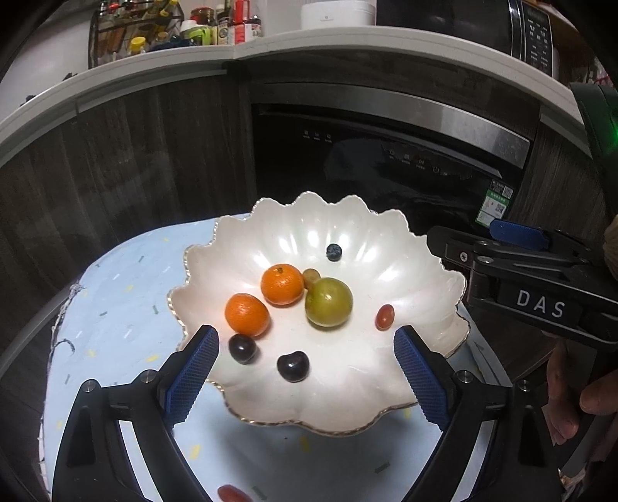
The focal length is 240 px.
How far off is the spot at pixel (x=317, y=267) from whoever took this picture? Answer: I'd estimate 30.0 centimetres.
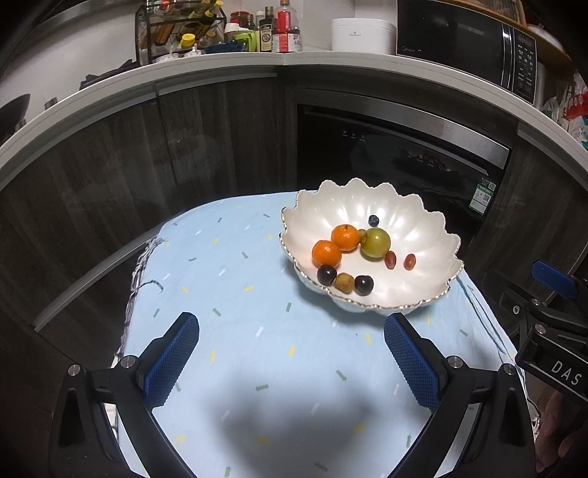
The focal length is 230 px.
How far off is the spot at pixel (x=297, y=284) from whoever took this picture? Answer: I'd estimate 32.2 centimetres.
